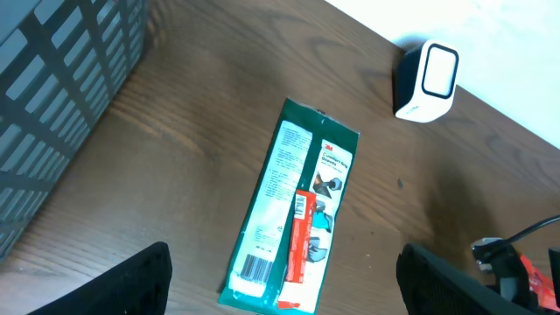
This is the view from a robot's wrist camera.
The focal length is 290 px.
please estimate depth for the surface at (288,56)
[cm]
46 centimetres
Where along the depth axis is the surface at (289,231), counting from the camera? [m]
0.39 metres
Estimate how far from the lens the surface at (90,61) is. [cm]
23 centimetres
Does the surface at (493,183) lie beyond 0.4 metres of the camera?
yep
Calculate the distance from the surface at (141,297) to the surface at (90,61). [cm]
23 centimetres
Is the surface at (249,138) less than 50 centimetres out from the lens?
yep
